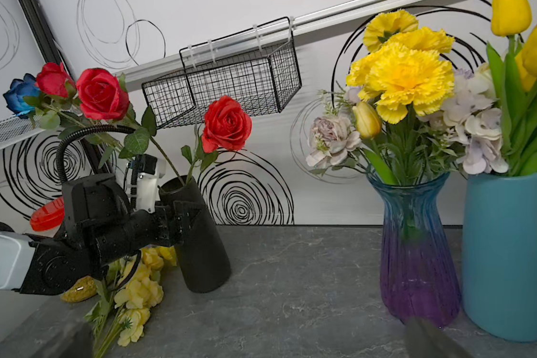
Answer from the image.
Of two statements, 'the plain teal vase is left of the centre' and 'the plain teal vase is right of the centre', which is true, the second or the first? the second
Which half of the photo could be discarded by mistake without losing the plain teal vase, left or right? left
